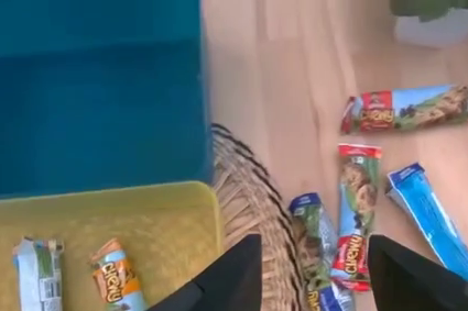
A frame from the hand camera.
Input: To line up with the gripper, should the plain blue wrapped bar at [439, 224] travel right or left across the picture?
Output: left
Input: Based on the image, should the gripper go right or left to steer clear of the red-and-green printed bar at [413, 108]?
Output: left
Input: Based on this camera view, which vertical direction (up or down) moves the gripper away from the red-and-green printed bar at [413, 108]?
Output: down
Input: In image coordinates, must the red-and-green printed bar at [413, 108] move up or down to reach the plain blue wrapped bar at [439, 224]?
Output: down
